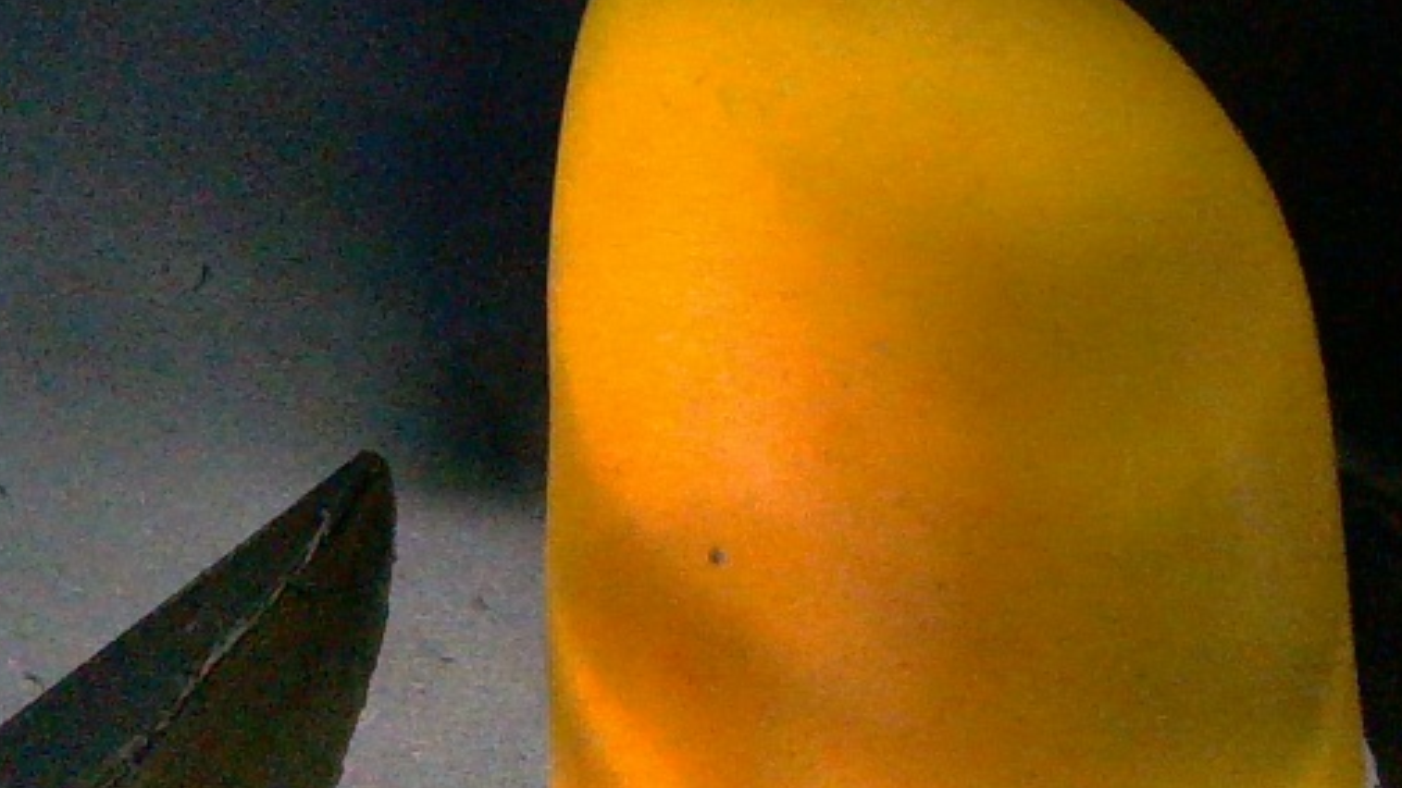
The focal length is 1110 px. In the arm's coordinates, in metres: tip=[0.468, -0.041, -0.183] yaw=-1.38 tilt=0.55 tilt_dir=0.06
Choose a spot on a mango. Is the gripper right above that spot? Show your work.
Mango: at (939, 270)
Where the gripper would land: (842, 502)
Gap right in the picture ≈ 0.001 m
Gap up in the picture ≈ 0.020 m
Picture right, in the arm's axes = (cos(yaw), sin(yaw)) = (cos(-1.38), sin(-1.38)) = (0.190, -0.982)
Picture up, in the arm's axes = (-sin(yaw), cos(yaw)) = (0.982, 0.190)
Move = gap right · picture right + gap up · picture up = 0.001 · (0.190, -0.982) + 0.020 · (0.982, 0.190) = (0.020, 0.003) m
New position = tip + move = (0.468, -0.041) + (0.020, 0.003) = (0.488, -0.038) m
Distance to move = √(0.020² + 0.003²) = 0.02022 m
Lined up (within 0.02 m)? 0.02022 ≥ 0.02, so no
